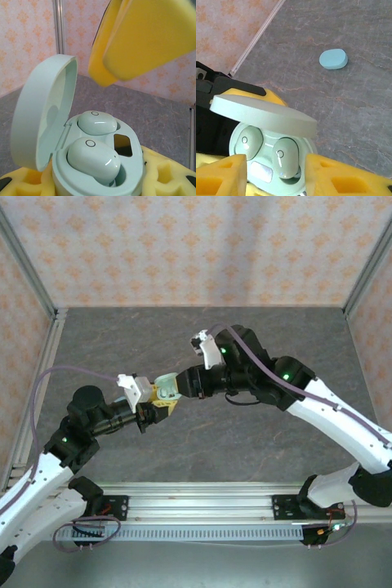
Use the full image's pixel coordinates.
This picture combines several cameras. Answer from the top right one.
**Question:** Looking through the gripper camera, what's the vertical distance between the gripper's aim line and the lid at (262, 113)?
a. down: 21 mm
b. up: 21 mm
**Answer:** b.

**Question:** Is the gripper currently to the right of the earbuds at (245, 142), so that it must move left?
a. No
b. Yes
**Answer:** b.

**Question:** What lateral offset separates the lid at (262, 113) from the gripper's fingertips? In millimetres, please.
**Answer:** left: 6 mm

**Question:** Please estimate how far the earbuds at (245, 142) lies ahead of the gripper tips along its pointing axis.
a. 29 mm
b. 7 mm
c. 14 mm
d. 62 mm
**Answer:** a.

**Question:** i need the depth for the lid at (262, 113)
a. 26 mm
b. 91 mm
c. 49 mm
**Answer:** b.

